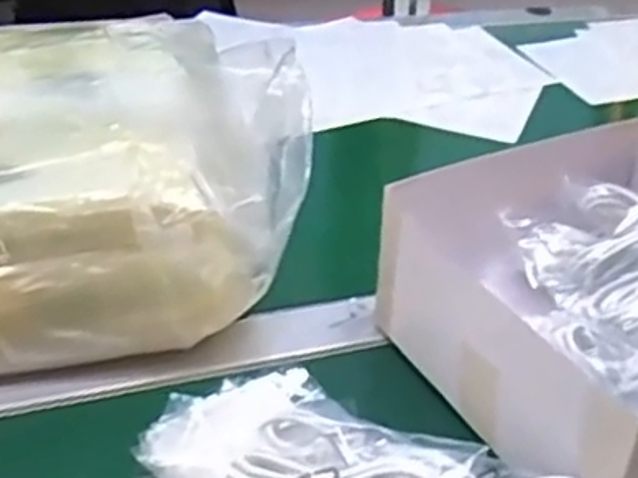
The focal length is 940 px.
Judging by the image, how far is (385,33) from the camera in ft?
2.992

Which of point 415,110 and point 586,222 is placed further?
point 415,110

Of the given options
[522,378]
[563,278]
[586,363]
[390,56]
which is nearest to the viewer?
[522,378]

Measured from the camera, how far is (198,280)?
0.496m

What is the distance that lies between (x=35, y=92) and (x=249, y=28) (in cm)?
41.5

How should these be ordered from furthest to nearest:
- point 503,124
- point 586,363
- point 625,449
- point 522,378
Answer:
1. point 503,124
2. point 586,363
3. point 522,378
4. point 625,449

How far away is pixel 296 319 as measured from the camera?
22.50 inches

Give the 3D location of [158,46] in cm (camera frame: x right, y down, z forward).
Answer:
(-9.3, -11.4, 57.5)

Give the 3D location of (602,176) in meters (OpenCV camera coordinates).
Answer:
(0.182, -0.040, 0.582)

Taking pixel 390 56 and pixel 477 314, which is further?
pixel 390 56

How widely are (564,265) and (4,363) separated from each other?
306 millimetres

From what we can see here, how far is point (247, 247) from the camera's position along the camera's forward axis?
50.0cm

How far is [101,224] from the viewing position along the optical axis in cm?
48.3

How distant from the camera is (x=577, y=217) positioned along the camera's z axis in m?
0.569

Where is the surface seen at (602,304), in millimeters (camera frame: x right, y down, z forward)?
(155, 36, 498)

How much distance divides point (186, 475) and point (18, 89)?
23.3 cm

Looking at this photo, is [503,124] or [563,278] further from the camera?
[503,124]

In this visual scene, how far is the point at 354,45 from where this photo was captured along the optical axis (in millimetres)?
877

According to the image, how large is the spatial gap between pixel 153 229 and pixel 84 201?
0.134 ft

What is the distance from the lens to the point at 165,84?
51.3 centimetres

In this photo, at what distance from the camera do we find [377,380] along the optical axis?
0.520 metres

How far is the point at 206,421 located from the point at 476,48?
1.855ft
